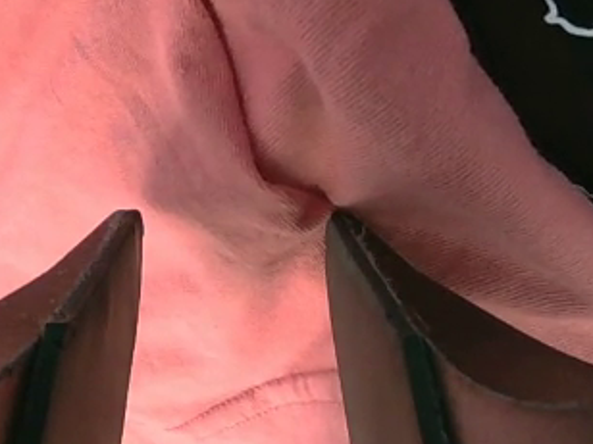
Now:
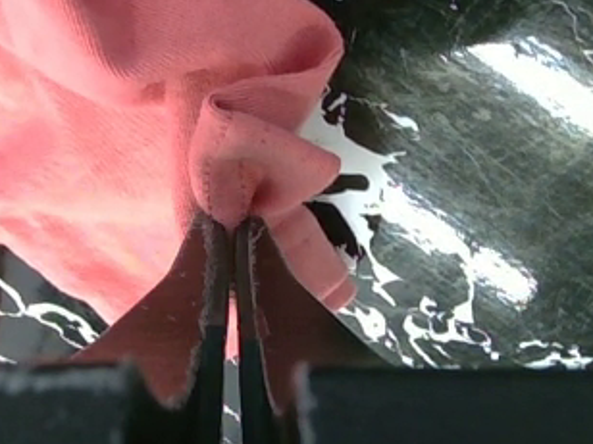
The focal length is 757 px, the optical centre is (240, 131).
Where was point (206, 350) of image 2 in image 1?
on the gripper
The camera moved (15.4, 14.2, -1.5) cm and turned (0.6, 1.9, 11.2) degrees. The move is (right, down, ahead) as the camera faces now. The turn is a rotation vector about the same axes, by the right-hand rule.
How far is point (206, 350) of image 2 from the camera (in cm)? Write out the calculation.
In image 1: it moves with the camera, so can't triangulate
Depth ≈ 8.3 cm
